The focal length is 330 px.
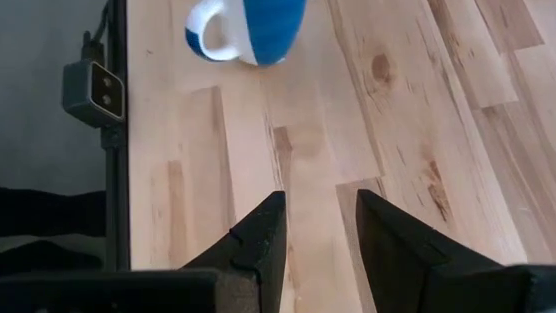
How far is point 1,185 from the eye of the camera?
1254 mm

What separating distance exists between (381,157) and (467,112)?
0.09 meters

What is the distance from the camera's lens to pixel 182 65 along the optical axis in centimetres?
33.4

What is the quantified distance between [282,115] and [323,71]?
0.195 feet

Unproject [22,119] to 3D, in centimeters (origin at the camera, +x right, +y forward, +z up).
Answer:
(-102.2, 133.5, 14.9)

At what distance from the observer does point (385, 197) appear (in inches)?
10.55

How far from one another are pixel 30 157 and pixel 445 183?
4.863 ft

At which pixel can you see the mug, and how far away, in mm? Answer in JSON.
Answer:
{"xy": [256, 13], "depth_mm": 238}

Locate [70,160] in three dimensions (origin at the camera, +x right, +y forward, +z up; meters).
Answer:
(-0.778, 1.248, -0.014)

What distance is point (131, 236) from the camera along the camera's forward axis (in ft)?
0.95

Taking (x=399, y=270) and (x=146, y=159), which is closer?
(x=399, y=270)

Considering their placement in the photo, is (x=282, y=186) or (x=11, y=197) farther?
(x=11, y=197)

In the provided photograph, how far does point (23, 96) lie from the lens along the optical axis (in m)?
1.37

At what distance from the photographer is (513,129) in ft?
0.88

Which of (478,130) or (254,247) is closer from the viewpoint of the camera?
(254,247)

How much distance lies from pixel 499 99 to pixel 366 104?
0.12 metres

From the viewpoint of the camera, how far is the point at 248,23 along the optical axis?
0.25m

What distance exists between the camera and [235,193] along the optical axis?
0.29 metres
